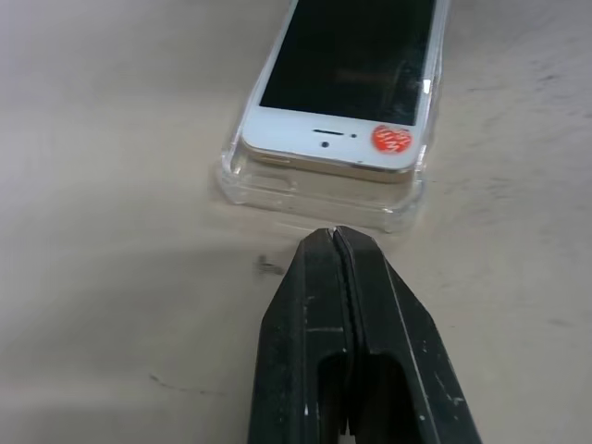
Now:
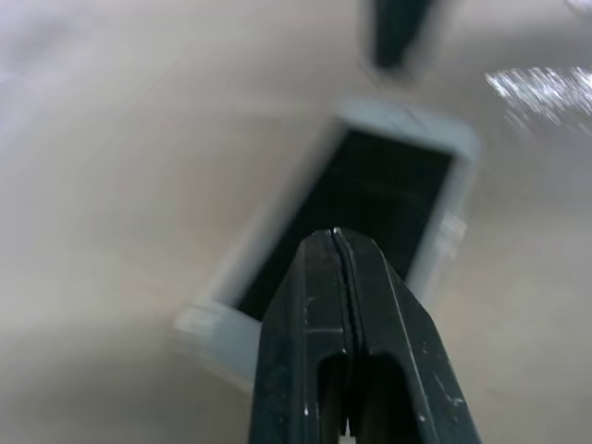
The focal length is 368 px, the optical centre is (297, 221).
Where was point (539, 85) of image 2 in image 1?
out of view
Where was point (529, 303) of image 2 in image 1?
[469, 112]
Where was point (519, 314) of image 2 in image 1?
[459, 120]
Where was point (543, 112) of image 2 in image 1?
out of view
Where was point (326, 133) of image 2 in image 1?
out of view
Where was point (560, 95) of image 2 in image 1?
out of view
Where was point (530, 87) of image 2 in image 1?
out of view
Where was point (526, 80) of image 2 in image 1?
out of view
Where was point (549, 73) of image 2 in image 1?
out of view
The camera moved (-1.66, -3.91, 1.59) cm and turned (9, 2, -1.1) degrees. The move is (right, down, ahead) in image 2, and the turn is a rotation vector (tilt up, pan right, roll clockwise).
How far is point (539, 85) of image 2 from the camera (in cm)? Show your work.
Match in image 1: out of view, so can't triangulate
Estimated depth: about 16.3 cm
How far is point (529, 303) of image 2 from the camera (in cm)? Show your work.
Match in image 1: (469, 112)
Lens distortion: small
With the camera's turn undone = (469, 112) rotated by (-9, -2, 1.1) degrees = (450, 177)
Disparity in y = 177 - 303 = -126 px
Pixels from centre = 177 - 221 = -44 px
Depth = (focal length * move down - pixels from centre * move ahead) / disparity = (368 * (-3.91) - (-44) * 1.59) / (-126) = (-1438.88 - (-69.96)) / (-126) = -1368.92 / (-126) = 10.9 cm
